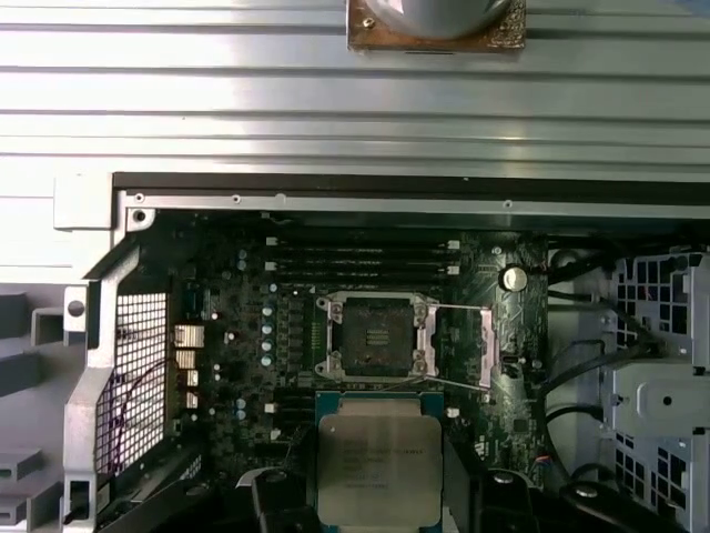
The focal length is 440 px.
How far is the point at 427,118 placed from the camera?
39.5 centimetres

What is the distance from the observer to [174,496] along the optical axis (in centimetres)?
10.0

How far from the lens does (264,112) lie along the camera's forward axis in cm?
39.6

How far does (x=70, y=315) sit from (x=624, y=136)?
0.453m

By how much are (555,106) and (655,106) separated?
0.297 ft

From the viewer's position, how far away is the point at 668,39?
0.395m

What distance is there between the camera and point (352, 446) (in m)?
0.152

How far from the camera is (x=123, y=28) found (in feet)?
1.305

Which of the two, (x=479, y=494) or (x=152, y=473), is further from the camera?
(x=152, y=473)

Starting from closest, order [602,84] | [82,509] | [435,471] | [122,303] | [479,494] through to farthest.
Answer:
[479,494], [435,471], [82,509], [122,303], [602,84]

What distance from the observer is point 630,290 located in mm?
357

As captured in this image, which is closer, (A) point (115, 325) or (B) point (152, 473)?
(A) point (115, 325)

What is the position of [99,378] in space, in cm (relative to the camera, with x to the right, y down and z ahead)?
(-13.5, 5.6, 23.1)

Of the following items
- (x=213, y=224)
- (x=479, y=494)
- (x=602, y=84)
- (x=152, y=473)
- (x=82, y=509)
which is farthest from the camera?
(x=602, y=84)

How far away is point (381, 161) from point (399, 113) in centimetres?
4.7

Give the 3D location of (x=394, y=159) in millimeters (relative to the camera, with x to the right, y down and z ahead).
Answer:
(37, -101, 395)

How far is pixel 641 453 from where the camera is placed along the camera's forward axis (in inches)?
13.31

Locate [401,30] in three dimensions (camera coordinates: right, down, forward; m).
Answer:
(0.042, -0.212, 0.382)

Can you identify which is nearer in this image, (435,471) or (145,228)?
(435,471)

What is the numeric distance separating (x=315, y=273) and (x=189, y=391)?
14.1 cm

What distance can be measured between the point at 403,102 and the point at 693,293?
0.882 feet

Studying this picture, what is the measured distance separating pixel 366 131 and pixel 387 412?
299 millimetres

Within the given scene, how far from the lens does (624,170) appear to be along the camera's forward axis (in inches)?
15.43
